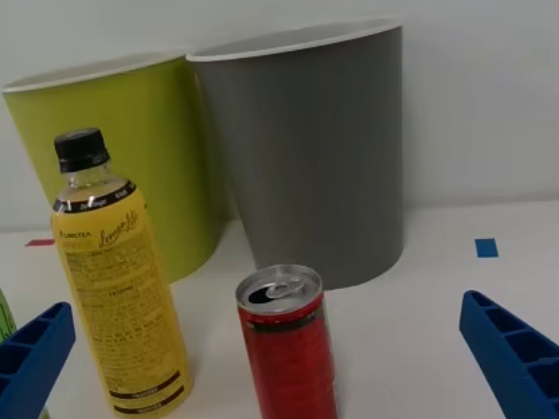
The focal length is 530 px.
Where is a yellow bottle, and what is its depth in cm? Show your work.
Pixel: (118, 293)
Endpoints: (70, 131), (161, 415)
Span in pixels = √((161 - 70)² + (415 - 131)²) = 298 px
Real span ≈ 20.7 cm
Distance from the camera = focal length · real span / span in pixels = 530 · 20.7 / 298 = 36.8 cm
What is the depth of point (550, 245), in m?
0.496
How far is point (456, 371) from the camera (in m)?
0.364
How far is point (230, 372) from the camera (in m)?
0.404
